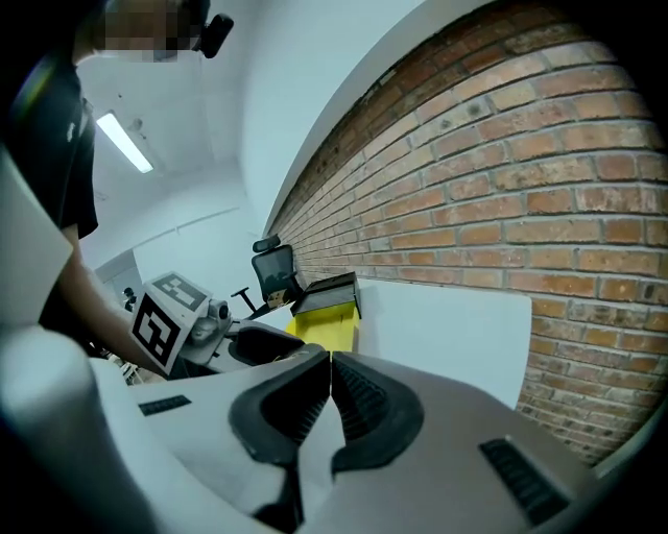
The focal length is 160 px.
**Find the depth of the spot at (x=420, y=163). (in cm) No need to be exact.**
37 centimetres

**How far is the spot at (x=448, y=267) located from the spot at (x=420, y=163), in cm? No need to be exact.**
31 centimetres

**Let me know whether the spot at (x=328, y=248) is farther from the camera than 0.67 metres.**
Yes

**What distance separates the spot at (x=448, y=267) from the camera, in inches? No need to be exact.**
16 inches

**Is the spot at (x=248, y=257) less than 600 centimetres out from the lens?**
Yes

